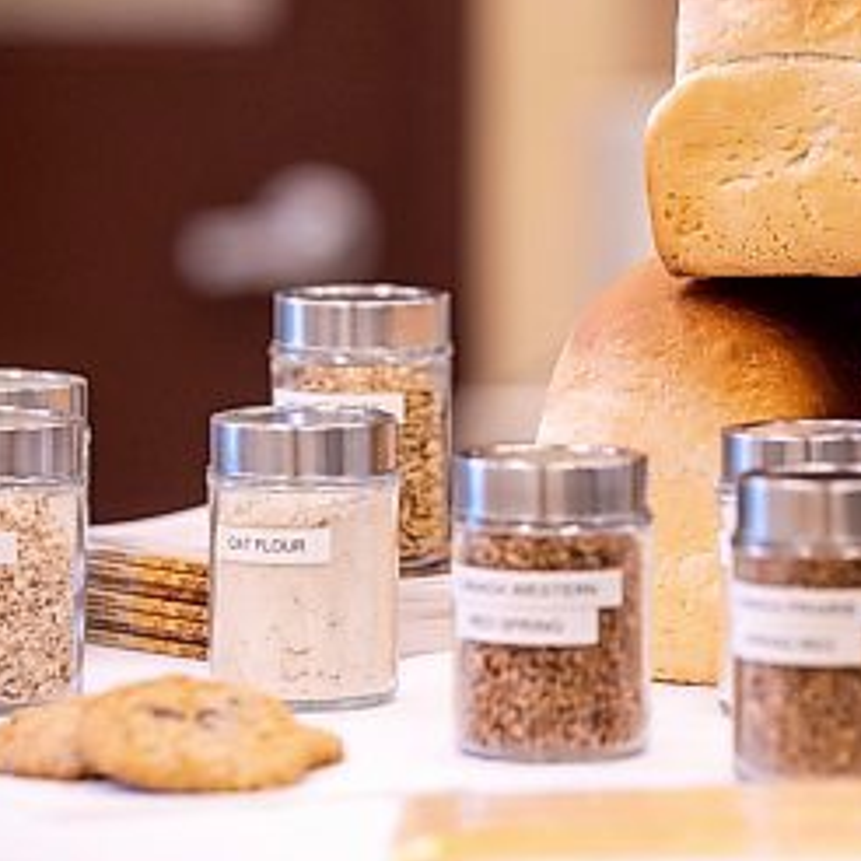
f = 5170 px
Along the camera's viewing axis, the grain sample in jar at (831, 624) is 1.43 m out.
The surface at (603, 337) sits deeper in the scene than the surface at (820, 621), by 0.22 m.
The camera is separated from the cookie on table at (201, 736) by 1.47 m.
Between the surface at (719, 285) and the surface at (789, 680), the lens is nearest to the surface at (789, 680).
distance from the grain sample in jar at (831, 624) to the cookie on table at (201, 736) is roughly 0.19 m
